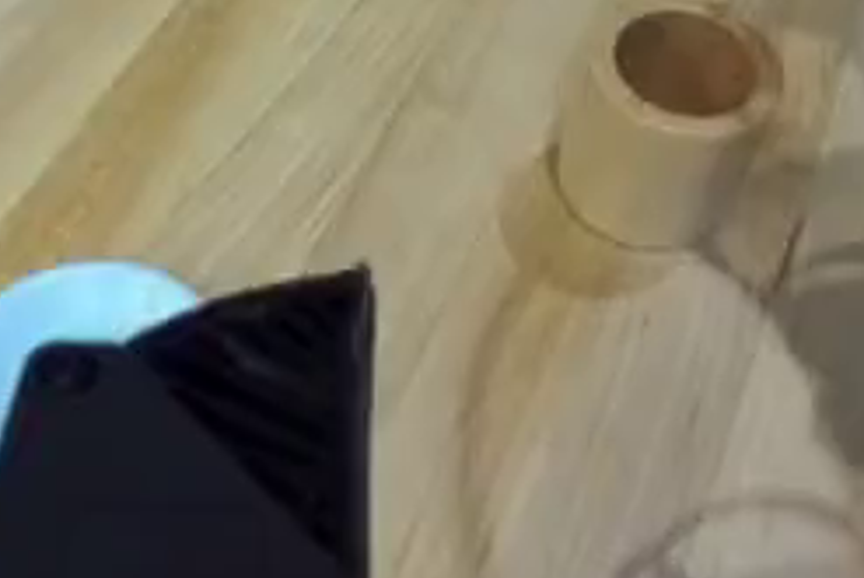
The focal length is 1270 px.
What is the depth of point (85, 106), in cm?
43.2
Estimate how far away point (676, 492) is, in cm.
36.1
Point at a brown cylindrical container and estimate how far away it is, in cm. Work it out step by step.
Pixel: (683, 152)
Edge pixels: (606, 236), (716, 17)
Size in the image = sqrt((716 - 606)^2 + (236 - 17)^2) = 245 px
Actual size ≈ 7.6 cm
Depth = focal length * actual size / size in the image = 1270 * 7.6 / 245 = 39.4 cm
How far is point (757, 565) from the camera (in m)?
0.35
